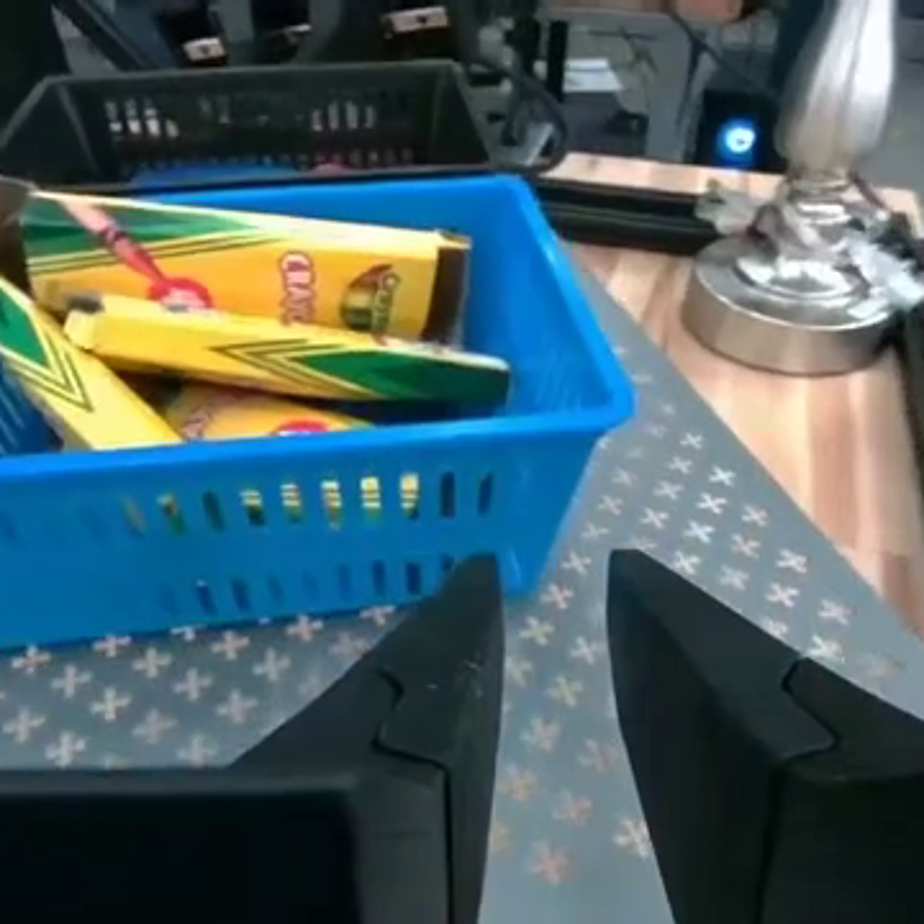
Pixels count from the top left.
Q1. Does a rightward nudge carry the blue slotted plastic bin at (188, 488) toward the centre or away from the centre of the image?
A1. Toward the centre

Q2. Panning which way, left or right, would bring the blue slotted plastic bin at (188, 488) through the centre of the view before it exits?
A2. Left

